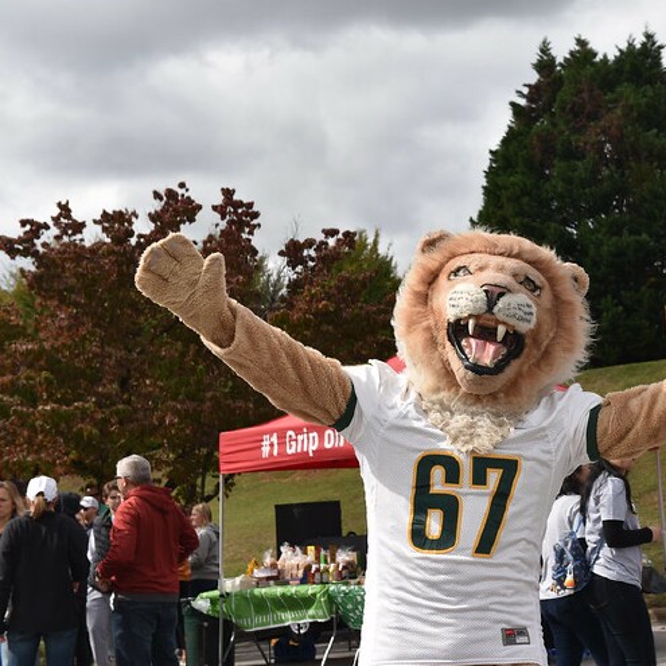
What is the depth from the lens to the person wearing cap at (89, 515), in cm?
1299.2
